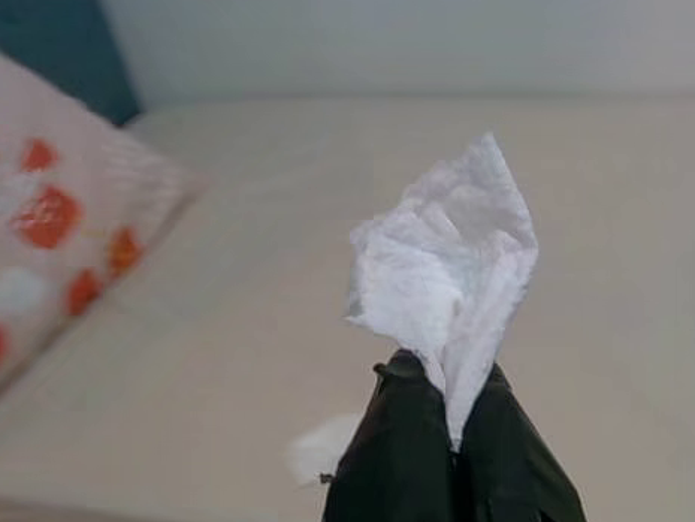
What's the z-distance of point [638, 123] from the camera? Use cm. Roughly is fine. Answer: Estimated at 92 centimeters.
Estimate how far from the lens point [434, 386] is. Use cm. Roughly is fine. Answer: It's about 8 centimeters away.
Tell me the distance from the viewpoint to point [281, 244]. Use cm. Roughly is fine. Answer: 81 centimeters or so.
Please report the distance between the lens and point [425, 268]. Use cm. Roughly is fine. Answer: Somewhere near 11 centimeters.
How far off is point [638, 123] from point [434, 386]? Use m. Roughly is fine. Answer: Around 0.97 meters.
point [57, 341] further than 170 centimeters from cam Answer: No.
